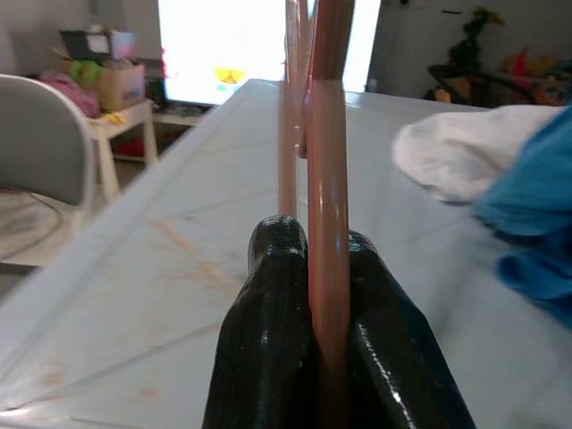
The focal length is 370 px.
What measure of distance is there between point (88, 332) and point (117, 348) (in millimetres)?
18

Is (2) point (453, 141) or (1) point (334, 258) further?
(2) point (453, 141)

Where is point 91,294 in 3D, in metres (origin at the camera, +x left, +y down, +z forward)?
(0.101, 0.040, 0.182)

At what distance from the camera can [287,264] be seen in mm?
69

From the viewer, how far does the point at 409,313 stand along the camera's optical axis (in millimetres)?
61

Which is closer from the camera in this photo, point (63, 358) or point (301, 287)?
point (301, 287)

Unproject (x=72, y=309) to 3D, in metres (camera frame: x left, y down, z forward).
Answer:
(0.106, 0.046, 0.175)

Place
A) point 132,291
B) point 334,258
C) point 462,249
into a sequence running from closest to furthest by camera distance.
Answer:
point 334,258 → point 132,291 → point 462,249

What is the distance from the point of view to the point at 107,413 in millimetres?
136

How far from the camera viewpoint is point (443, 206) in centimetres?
31.0

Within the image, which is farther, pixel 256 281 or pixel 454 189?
pixel 454 189

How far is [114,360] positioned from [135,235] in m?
0.09

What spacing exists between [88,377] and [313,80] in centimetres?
14.7

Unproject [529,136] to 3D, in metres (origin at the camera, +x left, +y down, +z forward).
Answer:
(-0.218, -0.072, 0.331)

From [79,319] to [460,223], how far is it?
0.867 feet

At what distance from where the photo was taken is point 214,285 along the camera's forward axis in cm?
19.1

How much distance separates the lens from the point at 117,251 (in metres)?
0.21

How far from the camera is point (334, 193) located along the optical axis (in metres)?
0.06

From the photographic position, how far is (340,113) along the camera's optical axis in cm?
6.9

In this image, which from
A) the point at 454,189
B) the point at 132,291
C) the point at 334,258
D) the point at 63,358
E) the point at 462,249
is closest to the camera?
the point at 334,258

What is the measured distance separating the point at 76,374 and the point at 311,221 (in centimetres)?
13.9

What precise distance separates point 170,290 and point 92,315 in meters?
0.04

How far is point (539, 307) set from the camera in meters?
0.20
